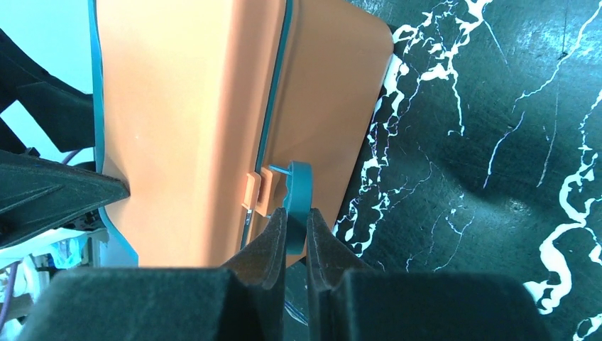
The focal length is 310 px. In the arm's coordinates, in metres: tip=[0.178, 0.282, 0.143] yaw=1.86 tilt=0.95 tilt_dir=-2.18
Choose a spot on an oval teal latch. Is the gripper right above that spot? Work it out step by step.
Oval teal latch: pixel (299, 175)
Where the gripper would land: (402, 174)
Error right in the image: about 0.003 m
Error up in the image: about 0.019 m
Image right, in the arm's axes = (cos(yaw), sin(yaw)) = (cos(1.86), sin(1.86)) = (-0.285, 0.958)
Image up, in the arm's axes = (-sin(yaw), cos(yaw)) = (-0.958, -0.285)
Move = error right * image right + error up * image up = 0.003 * (-0.285, 0.958) + 0.019 * (-0.958, -0.285) = (-0.019, -0.003) m
New position = tip + move = (0.178, 0.282) + (-0.019, -0.003) = (0.159, 0.279) m
Distance to move = sqrt((-0.019)^2 + (-0.003)^2) = 0.019 m
Lined up (within 0.02 m)? 0.019 < 0.02, so yes
